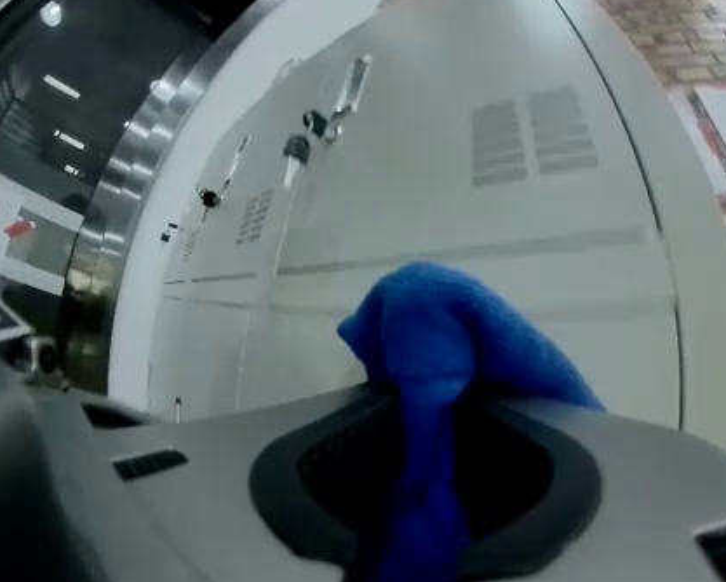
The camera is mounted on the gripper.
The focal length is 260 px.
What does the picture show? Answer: A piece of fabric held at the gripper of a grey device, in front of pale metal cabinets with vents and locks.
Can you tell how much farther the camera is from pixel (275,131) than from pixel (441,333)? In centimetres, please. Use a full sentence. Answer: Behind pixel (441,333), at a greater camera distance, sits pixel (275,131), by 25.8 cm.
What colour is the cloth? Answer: Blue
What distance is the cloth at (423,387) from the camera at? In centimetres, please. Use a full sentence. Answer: The depth of the cloth at (423,387) is 9.1 cm.
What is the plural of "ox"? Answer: Oxen
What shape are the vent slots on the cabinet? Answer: Thin rectangles
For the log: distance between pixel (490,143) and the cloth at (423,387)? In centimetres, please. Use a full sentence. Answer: From pixel (490,143) to the cloth at (423,387) it is 13.0 cm.
